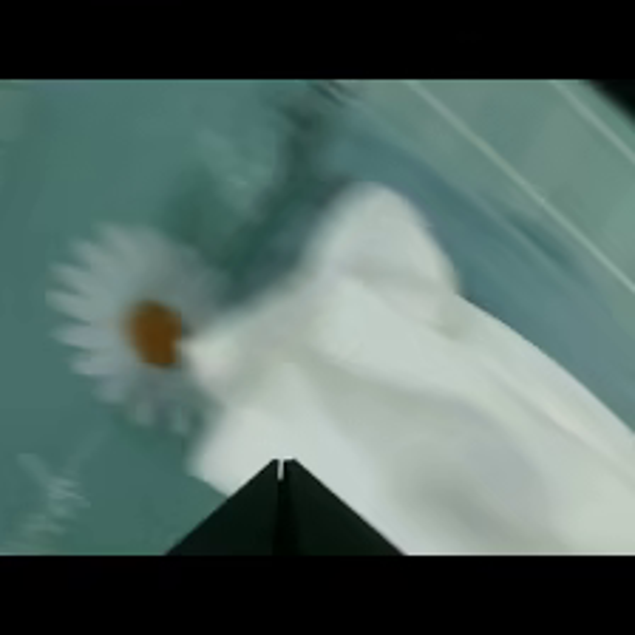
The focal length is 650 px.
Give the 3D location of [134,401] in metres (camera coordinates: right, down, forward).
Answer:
(-0.094, 0.032, 0.433)

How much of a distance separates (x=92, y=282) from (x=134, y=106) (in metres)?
0.11

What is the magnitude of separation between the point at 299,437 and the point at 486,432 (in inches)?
4.66

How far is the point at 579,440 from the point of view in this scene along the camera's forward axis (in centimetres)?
42.0

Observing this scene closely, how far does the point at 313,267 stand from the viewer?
408mm

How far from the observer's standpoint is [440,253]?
40.7 centimetres

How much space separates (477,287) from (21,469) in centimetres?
33.2

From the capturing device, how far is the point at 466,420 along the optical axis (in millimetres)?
410

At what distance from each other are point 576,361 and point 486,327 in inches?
2.64

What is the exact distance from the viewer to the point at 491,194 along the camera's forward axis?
1.305ft

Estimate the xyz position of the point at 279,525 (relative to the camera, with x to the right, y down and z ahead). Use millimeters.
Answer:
(1, 46, 173)

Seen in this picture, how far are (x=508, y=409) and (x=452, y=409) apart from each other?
0.120 ft

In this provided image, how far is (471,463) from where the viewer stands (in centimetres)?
41.4

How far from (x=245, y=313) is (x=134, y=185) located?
0.10m

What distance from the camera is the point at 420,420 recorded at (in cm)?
41.1

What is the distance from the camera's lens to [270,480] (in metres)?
0.18

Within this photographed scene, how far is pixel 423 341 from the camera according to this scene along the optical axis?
1.332 ft

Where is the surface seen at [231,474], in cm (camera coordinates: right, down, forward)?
(-2.9, 7.9, 42.2)
